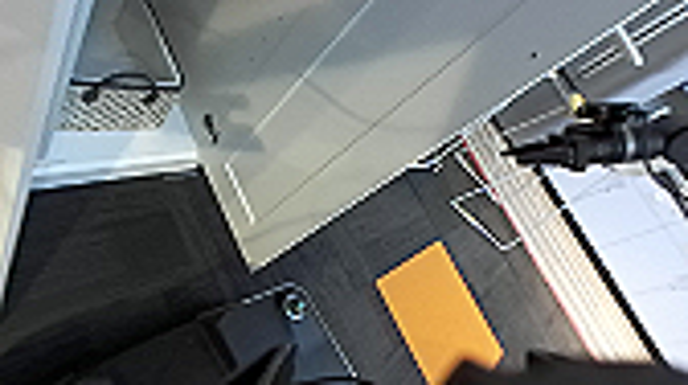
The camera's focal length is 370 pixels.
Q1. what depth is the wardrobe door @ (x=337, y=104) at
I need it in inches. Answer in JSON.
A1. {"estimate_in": 30.6}

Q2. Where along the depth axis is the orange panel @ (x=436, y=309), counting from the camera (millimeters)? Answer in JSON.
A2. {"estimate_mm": 1601}

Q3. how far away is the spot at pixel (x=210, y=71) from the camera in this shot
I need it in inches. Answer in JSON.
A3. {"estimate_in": 39.7}

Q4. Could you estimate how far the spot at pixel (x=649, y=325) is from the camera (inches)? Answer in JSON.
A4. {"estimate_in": 120.5}

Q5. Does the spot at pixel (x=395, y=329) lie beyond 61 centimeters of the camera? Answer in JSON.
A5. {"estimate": true}

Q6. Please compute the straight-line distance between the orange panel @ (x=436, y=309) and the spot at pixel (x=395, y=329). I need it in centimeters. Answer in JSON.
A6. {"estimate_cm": 29.1}

